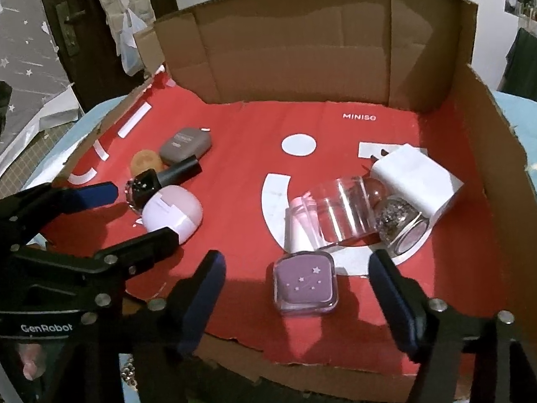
(1) the square lilac polish bottle at (305,279), width
Give it in centimetres. Tell me briefly.
Solution: About 3.4 cm across.
